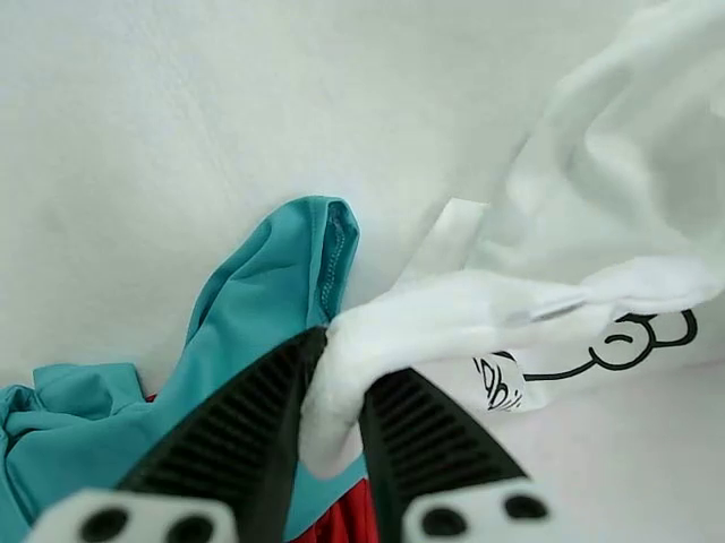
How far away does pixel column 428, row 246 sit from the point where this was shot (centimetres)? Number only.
25.8
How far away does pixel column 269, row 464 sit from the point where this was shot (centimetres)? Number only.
9.1
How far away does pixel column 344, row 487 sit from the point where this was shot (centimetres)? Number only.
24.9
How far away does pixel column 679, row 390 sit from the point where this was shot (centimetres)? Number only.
24.4
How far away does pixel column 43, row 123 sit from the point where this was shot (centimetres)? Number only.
30.4
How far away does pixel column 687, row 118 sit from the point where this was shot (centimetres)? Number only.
20.6
